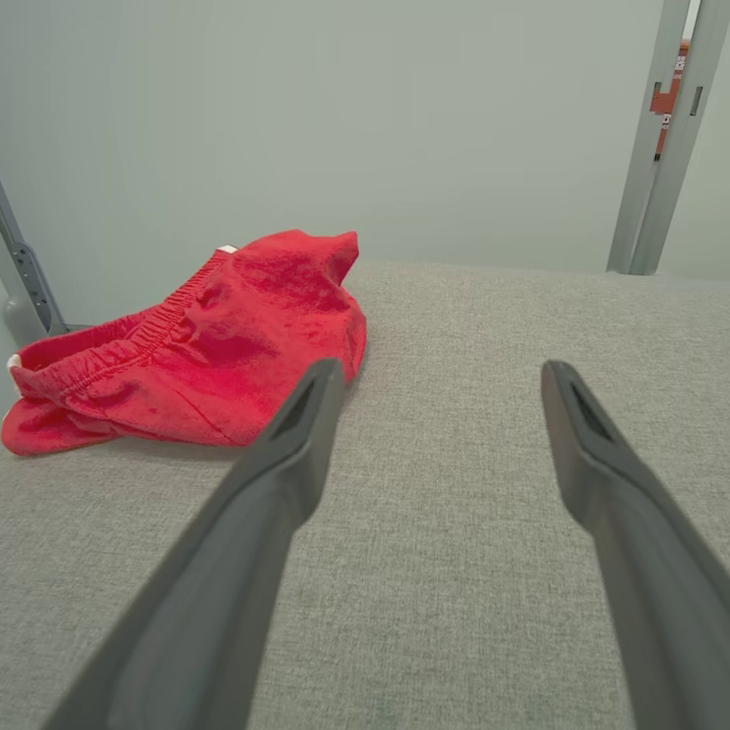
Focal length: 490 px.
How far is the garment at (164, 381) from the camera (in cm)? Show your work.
Real size ≈ 19.6 cm
Edges: (21, 453), (344, 291)
Size in the image = √((344 - 21)² + (453 - 291)²) = 361 px
Distance = focal length × real size / size in the image = 490 × 19.6 / 361 = 26.6 cm
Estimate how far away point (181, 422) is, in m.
0.235
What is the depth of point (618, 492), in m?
0.071
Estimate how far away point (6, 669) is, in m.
0.171
